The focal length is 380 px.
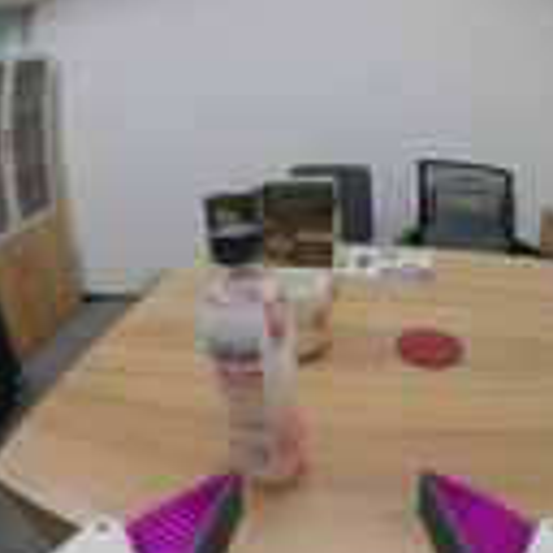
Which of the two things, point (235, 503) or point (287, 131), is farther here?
point (287, 131)

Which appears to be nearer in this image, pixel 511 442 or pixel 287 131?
pixel 511 442

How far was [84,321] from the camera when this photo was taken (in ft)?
7.487

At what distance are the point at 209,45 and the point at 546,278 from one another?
1.941 meters

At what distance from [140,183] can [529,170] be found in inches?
85.40

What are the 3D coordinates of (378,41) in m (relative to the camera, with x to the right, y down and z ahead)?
(0.440, -1.202, 1.562)

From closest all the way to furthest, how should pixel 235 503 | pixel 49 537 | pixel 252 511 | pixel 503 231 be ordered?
pixel 235 503
pixel 252 511
pixel 49 537
pixel 503 231

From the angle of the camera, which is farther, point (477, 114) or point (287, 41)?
point (287, 41)

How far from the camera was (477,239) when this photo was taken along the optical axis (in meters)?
1.264

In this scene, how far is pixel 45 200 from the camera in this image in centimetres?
209.0

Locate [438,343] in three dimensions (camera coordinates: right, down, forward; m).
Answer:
(0.211, 0.084, 0.458)

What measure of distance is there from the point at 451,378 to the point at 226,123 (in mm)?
1846

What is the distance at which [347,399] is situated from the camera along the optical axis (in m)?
0.383

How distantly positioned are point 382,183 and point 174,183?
1147mm

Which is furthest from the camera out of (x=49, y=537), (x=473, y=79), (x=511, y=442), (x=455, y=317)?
(x=473, y=79)

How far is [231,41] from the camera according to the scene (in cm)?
172.5

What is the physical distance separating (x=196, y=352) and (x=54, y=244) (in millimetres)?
2201

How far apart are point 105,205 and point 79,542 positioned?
2489 millimetres

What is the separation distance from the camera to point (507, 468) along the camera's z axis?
261mm

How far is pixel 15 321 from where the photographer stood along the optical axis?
1.821 m

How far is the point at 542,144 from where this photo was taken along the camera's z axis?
4.948 feet

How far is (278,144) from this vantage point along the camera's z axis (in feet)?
6.193

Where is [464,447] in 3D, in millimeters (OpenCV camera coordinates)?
(174, 157, 296)
